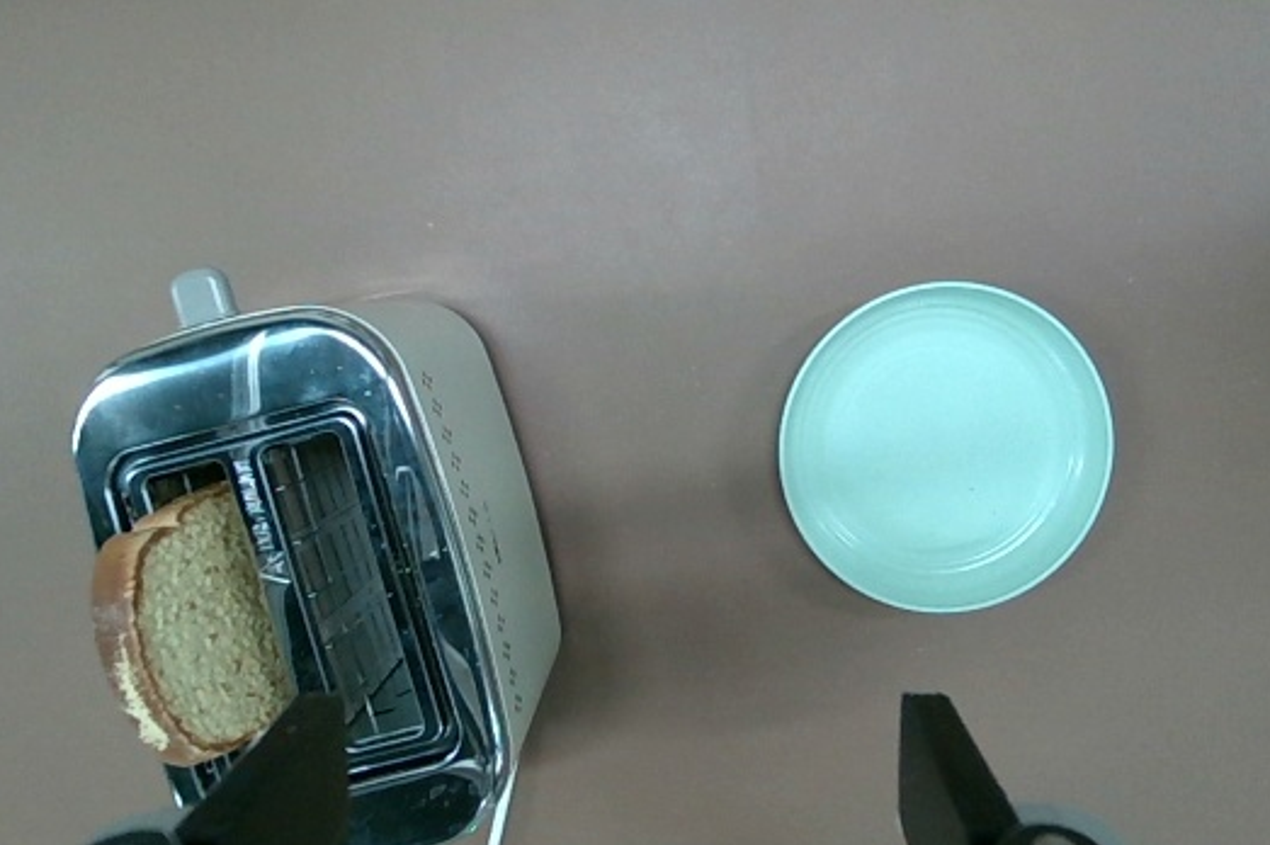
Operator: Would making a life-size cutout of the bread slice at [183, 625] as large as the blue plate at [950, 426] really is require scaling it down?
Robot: no
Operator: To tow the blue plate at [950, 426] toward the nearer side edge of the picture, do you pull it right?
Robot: yes
